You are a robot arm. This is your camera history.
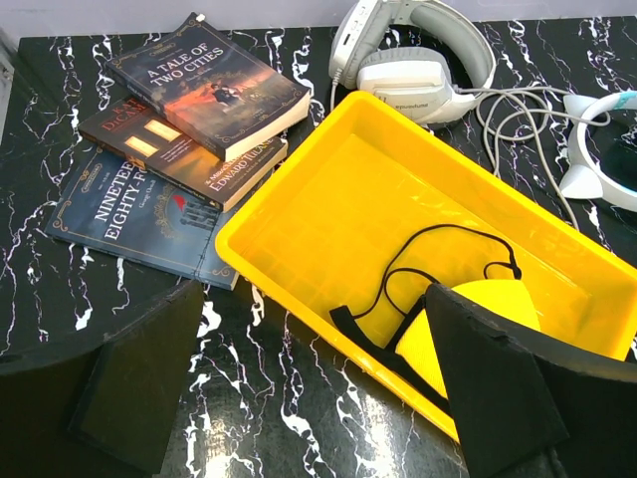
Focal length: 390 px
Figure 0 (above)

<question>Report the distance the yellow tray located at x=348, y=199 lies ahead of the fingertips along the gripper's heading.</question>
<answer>25.0 centimetres</answer>
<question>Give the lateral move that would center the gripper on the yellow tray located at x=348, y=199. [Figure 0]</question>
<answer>right 3.4 centimetres</answer>
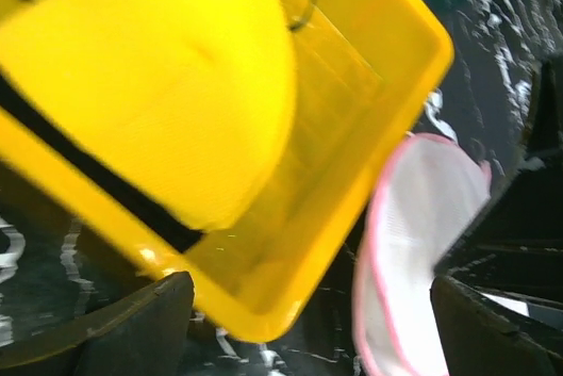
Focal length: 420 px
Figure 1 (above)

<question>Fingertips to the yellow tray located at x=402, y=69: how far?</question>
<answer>22.0 centimetres</answer>
